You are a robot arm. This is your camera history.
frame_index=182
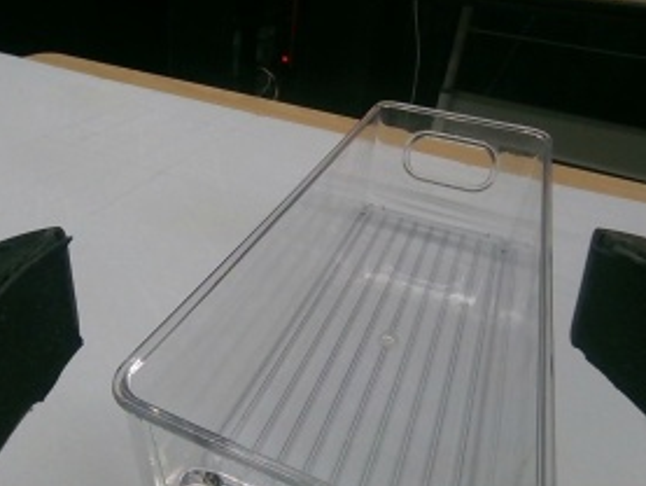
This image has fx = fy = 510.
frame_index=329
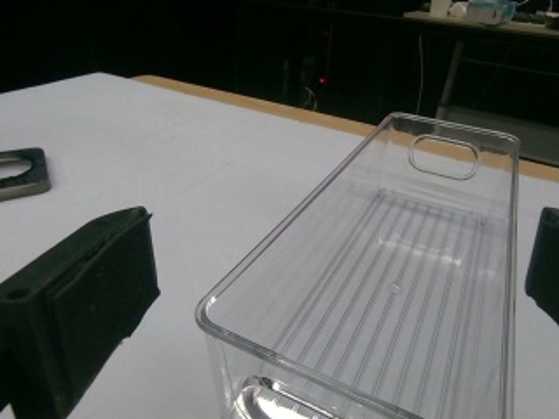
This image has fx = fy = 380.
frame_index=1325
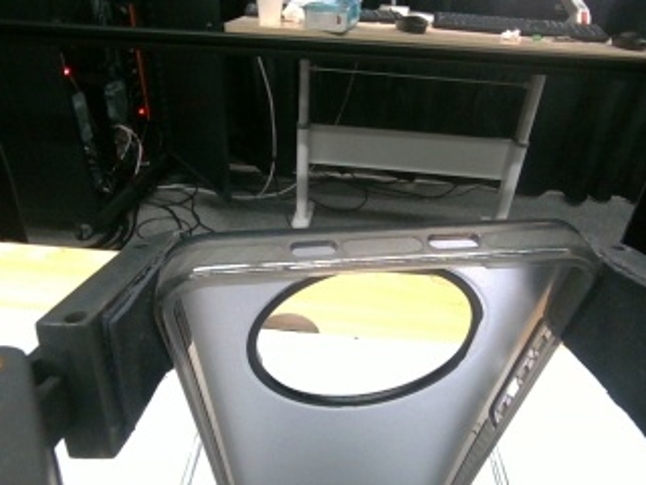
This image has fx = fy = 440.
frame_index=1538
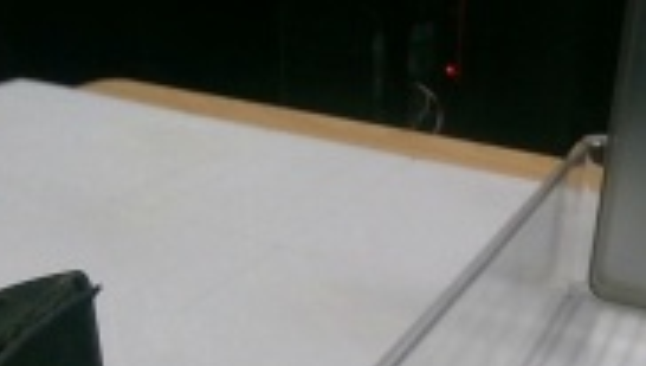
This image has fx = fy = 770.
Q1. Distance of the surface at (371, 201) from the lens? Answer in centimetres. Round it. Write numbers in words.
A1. Forty-seven centimetres.

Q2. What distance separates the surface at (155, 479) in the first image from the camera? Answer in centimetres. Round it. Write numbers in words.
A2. Thirteen centimetres.

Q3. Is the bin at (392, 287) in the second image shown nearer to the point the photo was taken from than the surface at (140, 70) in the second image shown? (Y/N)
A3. Y.

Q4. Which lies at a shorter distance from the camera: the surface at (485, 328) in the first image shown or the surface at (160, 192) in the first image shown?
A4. The surface at (485, 328) in the first image shown.

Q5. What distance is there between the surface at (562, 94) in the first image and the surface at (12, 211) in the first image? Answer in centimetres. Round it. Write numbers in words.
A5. One hundred sixty-nine centimetres.

